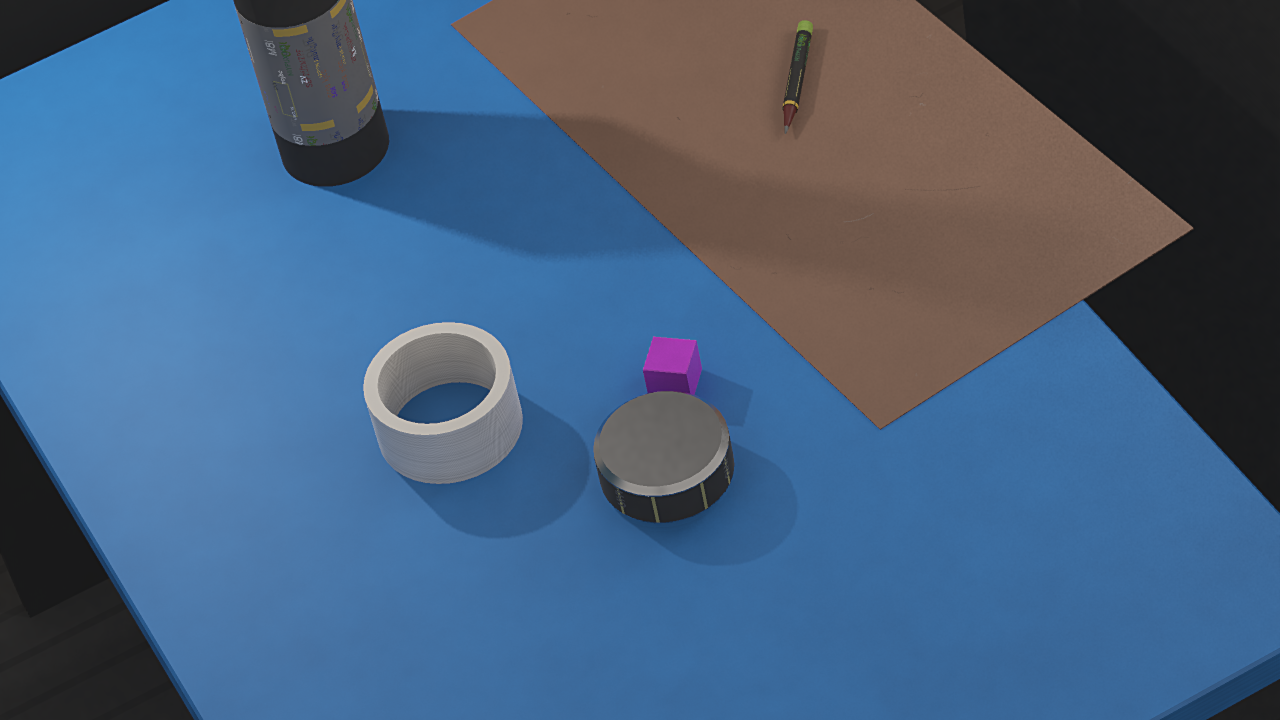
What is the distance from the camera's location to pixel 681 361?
2350 mm

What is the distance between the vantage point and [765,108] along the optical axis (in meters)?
2.53

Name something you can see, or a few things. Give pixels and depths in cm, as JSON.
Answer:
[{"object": "pen", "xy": [797, 72], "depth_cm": 253.3}]

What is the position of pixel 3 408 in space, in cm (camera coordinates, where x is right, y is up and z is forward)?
(-51.8, -3.9, 302.2)

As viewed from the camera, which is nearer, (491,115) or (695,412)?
(695,412)

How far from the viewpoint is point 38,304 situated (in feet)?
8.22

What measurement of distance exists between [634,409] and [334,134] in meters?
0.33

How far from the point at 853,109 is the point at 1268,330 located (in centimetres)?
50.5

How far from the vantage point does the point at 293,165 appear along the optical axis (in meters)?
2.54

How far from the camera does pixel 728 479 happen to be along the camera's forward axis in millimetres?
2305

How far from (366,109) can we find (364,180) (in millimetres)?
54

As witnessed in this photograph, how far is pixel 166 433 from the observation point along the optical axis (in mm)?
2410

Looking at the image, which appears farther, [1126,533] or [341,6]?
[341,6]

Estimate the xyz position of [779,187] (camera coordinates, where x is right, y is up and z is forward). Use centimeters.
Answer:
(9.3, 11.5, 247.8)

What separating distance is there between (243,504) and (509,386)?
0.614 ft

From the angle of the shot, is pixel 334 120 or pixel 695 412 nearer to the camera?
pixel 695 412

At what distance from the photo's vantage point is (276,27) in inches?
95.68

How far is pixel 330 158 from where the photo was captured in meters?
2.52
